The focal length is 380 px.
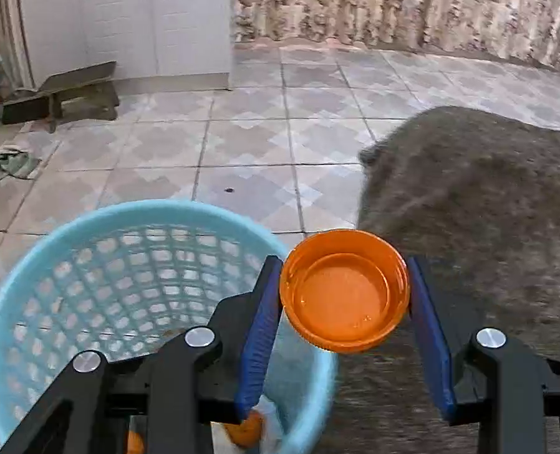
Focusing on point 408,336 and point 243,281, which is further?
point 243,281

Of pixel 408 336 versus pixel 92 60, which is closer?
pixel 408 336

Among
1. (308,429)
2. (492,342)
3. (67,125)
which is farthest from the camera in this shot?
(67,125)

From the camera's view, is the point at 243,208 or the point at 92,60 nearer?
the point at 243,208

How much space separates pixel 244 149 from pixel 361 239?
119.9cm

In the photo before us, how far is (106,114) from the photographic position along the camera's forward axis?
144.4cm

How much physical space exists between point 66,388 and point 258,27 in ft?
7.364

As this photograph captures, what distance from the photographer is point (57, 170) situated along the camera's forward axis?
1187 millimetres

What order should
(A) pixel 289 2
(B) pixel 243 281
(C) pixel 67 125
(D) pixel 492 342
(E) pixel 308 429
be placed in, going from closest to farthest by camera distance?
(D) pixel 492 342 → (E) pixel 308 429 → (B) pixel 243 281 → (C) pixel 67 125 → (A) pixel 289 2

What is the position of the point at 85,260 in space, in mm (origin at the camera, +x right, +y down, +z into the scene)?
(-171, 34, 308)

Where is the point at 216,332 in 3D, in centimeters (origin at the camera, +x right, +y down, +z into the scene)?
(-1.5, 2.4, 8.3)

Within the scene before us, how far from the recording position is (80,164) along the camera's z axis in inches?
47.67

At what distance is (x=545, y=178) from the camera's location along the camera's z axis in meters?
0.331

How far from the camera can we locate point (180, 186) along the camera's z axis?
1141mm

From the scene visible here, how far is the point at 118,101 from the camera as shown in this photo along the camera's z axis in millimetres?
1534

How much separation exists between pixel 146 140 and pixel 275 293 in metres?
1.343

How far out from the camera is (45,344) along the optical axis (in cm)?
27.6

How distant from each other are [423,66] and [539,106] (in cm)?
71.1

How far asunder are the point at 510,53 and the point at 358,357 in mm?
2684

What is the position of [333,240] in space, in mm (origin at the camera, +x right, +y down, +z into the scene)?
(17, 4, 123)

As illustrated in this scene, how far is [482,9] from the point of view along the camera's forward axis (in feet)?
6.168

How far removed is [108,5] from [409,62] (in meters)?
1.622

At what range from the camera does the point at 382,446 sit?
17.8 centimetres
